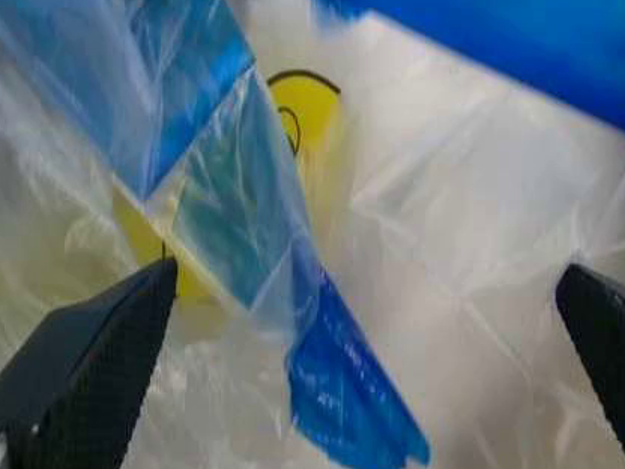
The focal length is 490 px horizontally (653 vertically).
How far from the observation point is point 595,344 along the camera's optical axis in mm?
111

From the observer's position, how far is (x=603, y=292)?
109 millimetres

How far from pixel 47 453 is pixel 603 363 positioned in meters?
0.111

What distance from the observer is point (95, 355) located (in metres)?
0.083

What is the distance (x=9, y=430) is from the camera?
6.9cm

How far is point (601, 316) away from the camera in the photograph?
0.108 metres

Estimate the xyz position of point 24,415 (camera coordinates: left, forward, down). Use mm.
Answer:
(41, 70, 20)

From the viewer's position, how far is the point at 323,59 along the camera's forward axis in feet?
0.782

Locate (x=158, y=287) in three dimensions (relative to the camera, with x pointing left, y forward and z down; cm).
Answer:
(3.5, 11.1, 0.9)

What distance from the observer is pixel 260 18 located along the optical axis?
21.5cm

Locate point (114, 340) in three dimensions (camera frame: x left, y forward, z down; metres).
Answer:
(0.036, 0.090, 0.015)

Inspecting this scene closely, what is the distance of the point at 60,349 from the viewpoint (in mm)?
84

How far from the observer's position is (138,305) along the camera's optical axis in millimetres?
101
